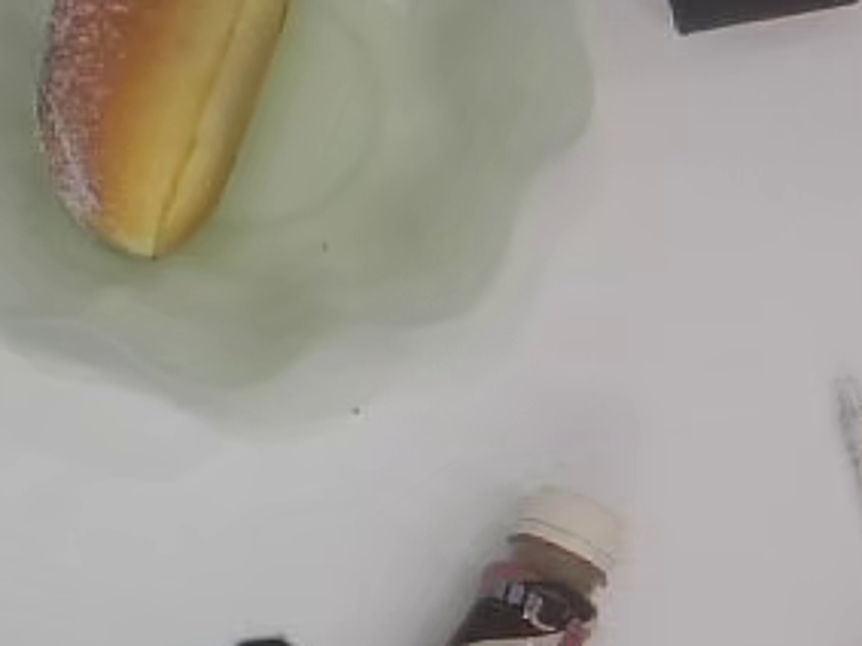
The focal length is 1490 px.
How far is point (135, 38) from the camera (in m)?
0.434
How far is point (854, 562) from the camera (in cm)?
50.0
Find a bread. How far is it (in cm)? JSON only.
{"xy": [172, 16], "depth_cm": 43.8}
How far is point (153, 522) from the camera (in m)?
0.460
